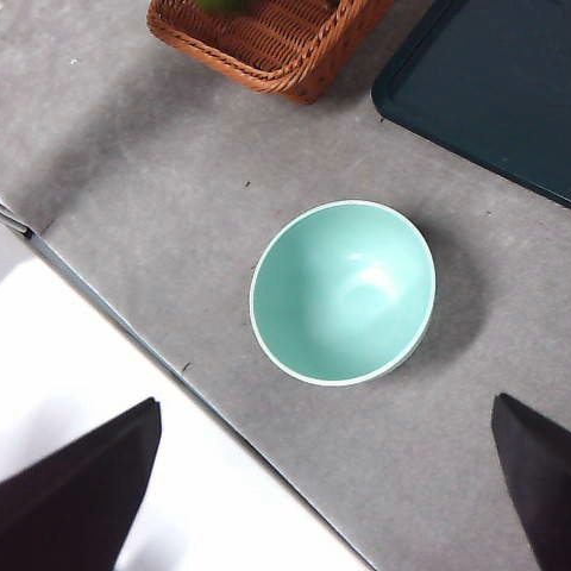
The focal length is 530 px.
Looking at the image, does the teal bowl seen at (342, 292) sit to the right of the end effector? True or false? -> true
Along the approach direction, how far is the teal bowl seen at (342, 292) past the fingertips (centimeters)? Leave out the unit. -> 25.5
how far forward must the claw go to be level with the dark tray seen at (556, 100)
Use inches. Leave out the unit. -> 11.8
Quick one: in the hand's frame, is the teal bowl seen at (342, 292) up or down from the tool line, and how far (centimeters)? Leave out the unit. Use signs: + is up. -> -7.3
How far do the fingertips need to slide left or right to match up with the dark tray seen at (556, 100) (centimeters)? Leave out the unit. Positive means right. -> +16.2
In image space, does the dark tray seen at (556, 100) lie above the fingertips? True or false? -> true
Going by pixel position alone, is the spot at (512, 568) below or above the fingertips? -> below
